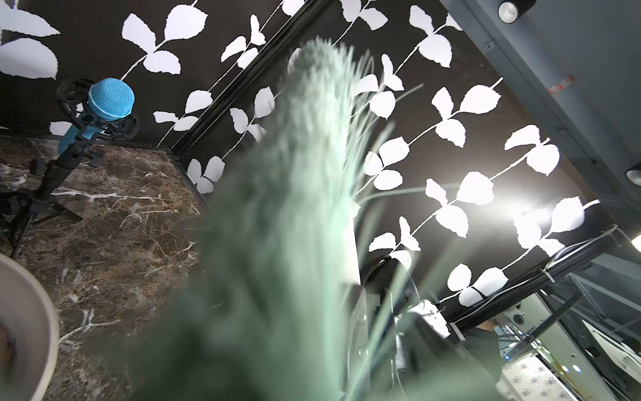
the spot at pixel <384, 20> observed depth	66 centimeters
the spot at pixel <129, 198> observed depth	54 centimeters
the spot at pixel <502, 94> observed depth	62 centimeters
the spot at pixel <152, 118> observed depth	65 centimeters
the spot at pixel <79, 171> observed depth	48 centimeters
